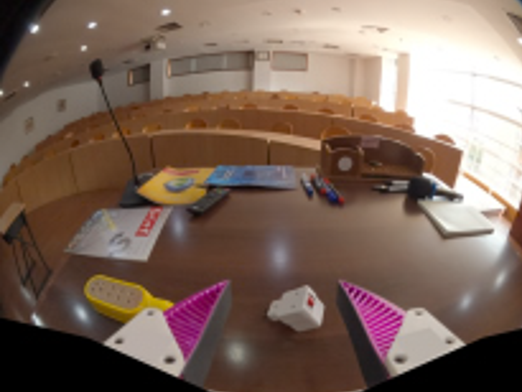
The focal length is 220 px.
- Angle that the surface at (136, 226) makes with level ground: 1°
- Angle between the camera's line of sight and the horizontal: 27°
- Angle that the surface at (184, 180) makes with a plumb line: 87°
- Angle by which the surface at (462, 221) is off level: 1°
